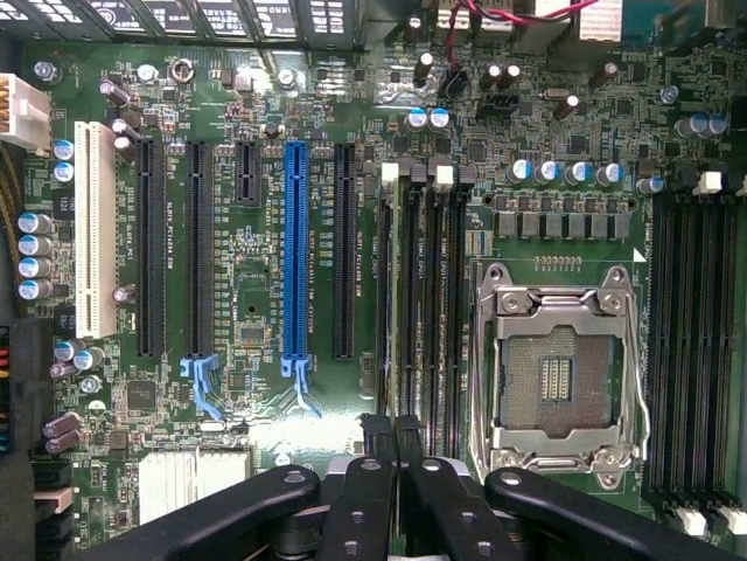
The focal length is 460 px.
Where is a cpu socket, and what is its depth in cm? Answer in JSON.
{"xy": [556, 376], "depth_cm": 20.6}
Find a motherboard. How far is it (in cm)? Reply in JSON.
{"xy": [470, 239], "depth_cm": 20.4}
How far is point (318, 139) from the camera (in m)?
0.198
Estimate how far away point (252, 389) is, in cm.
20.1
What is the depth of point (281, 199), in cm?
19.9
